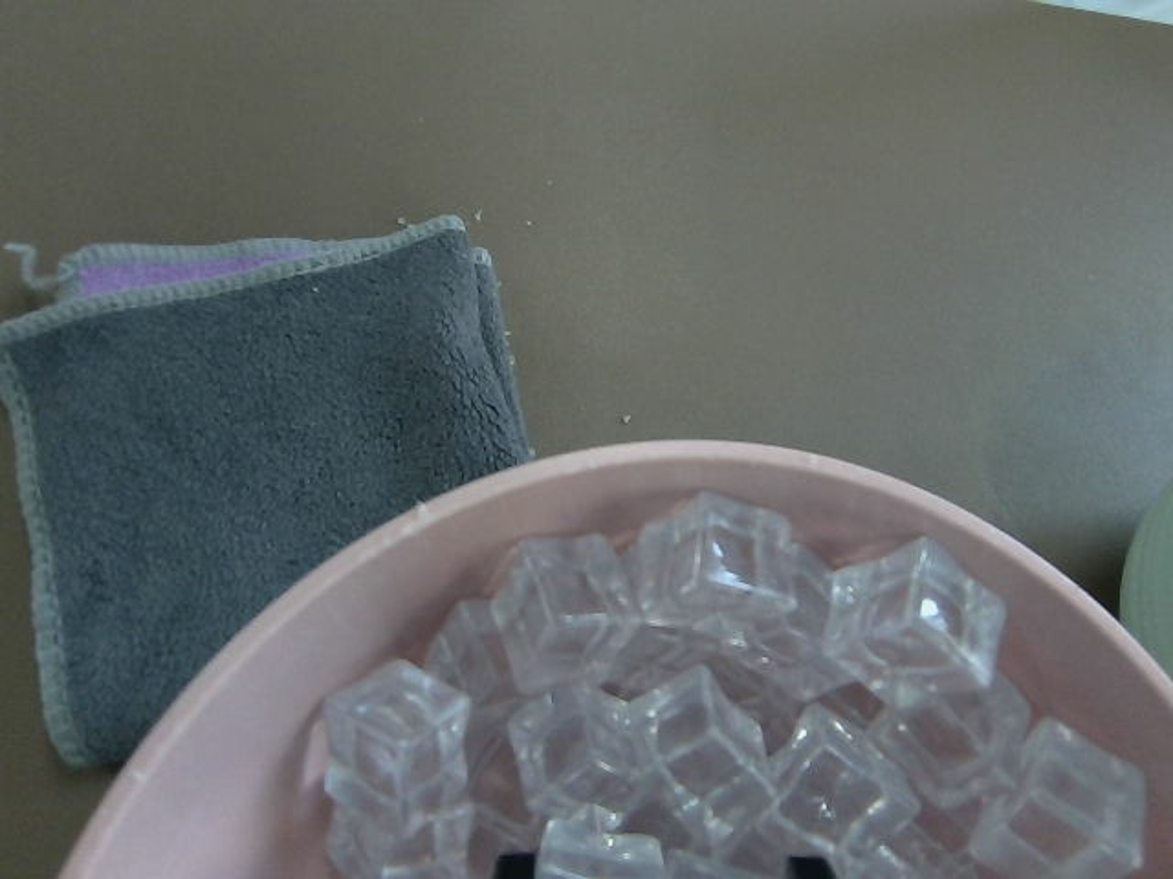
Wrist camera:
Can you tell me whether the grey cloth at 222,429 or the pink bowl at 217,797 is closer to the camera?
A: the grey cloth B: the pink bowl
B
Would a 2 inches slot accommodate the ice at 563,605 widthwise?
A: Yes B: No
A
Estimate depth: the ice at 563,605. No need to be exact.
6 inches.
